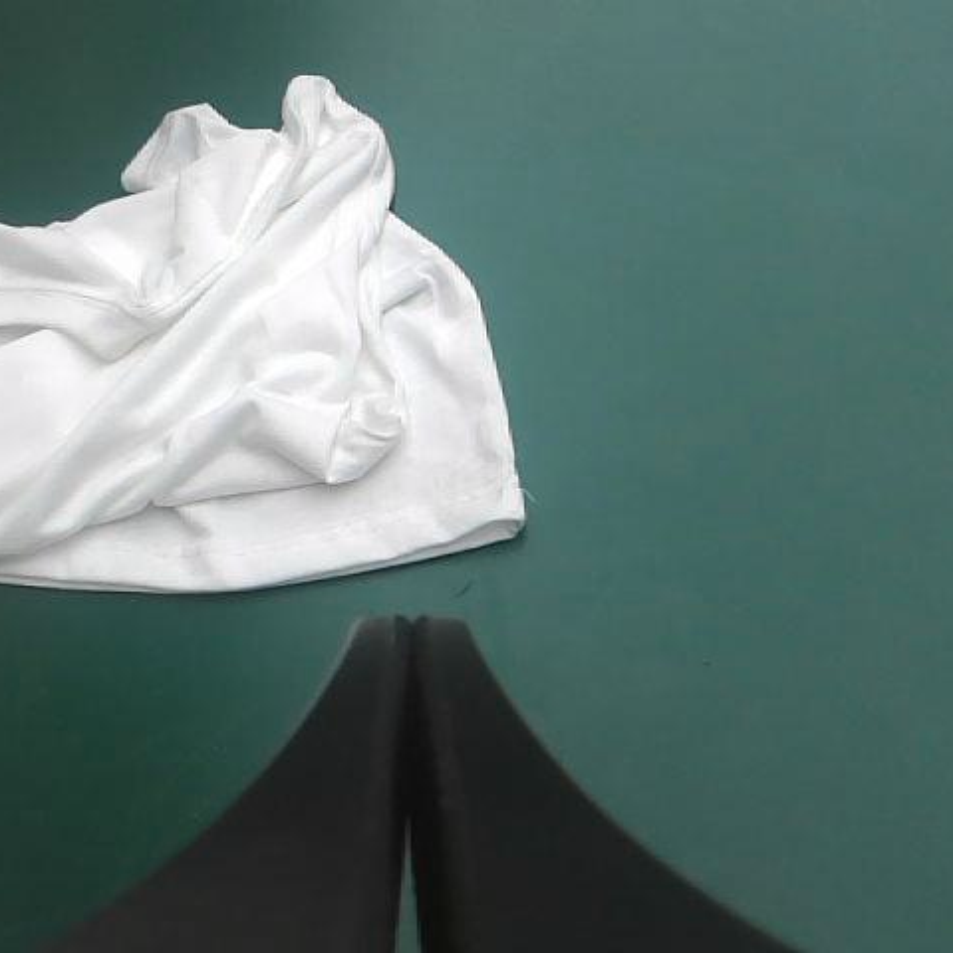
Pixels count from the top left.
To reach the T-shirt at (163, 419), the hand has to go left.
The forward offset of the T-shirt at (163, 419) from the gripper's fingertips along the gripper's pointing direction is 0.270 m.
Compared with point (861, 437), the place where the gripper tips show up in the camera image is lower.
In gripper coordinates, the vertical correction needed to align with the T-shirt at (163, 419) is 0.063 m down.
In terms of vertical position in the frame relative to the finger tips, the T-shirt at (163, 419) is further up.
